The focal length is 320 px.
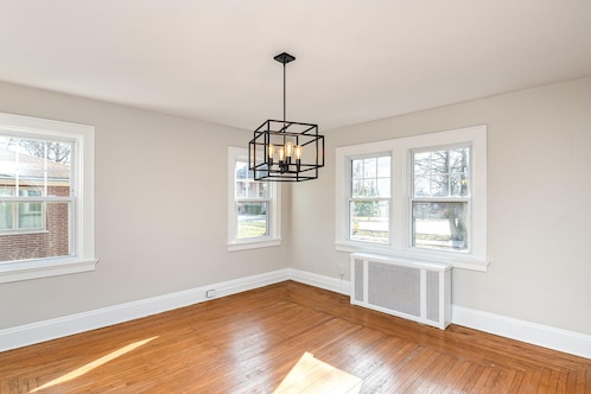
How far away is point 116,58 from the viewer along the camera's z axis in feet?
8.36

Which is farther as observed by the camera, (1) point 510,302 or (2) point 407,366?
(1) point 510,302

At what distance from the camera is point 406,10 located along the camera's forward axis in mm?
1923

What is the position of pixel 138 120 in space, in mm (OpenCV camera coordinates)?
(-1935, -937, 3887)

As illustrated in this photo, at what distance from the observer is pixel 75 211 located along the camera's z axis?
138 inches

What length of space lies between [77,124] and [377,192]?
150 inches

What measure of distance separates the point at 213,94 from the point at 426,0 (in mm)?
2280

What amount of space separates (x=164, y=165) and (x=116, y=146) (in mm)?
591

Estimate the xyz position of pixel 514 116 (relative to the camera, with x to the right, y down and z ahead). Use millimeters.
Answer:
(2272, -829, 3307)

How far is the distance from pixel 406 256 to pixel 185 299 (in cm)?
301

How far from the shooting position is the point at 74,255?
3.49 meters

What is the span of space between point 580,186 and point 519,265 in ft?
3.04

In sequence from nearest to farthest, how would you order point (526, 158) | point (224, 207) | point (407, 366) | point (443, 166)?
1. point (407, 366)
2. point (526, 158)
3. point (443, 166)
4. point (224, 207)

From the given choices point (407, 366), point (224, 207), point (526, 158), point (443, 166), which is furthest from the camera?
point (224, 207)

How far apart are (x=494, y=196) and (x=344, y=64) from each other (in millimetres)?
2202

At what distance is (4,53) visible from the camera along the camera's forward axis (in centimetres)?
246

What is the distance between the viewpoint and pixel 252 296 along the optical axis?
470 centimetres

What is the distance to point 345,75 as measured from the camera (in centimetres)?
291

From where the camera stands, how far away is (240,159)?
5027 mm

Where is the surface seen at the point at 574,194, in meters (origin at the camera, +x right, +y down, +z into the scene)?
(2.59, -0.02, 2.95)

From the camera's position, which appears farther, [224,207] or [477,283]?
[224,207]

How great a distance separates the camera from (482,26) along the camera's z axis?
2102 mm

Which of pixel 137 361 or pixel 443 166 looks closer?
pixel 137 361
